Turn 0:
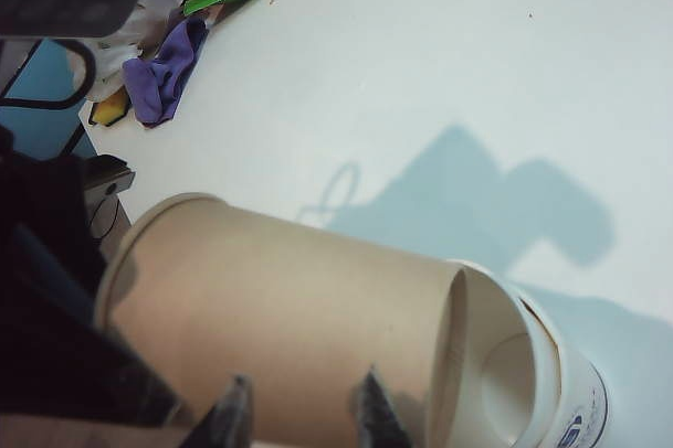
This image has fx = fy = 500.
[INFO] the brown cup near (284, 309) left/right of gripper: left
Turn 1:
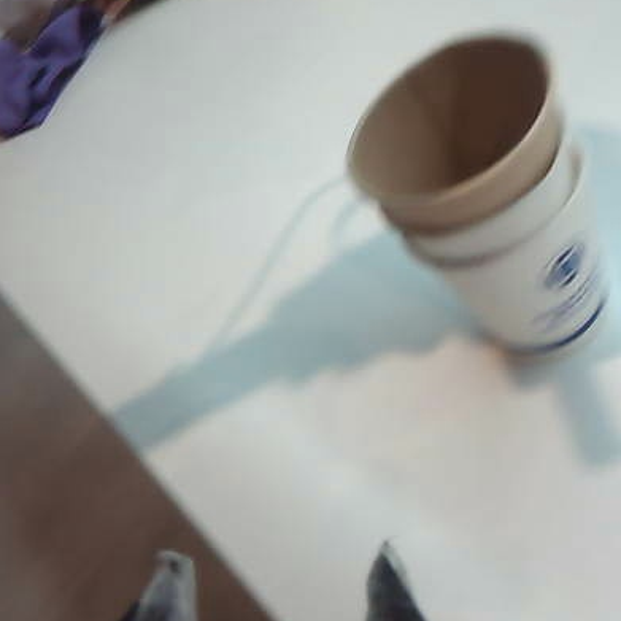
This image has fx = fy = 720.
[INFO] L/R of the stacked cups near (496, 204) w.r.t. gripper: right
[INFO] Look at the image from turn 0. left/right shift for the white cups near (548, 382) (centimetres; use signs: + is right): +7
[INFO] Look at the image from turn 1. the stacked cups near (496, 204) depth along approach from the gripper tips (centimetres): 15
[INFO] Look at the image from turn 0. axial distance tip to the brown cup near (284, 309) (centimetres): 3
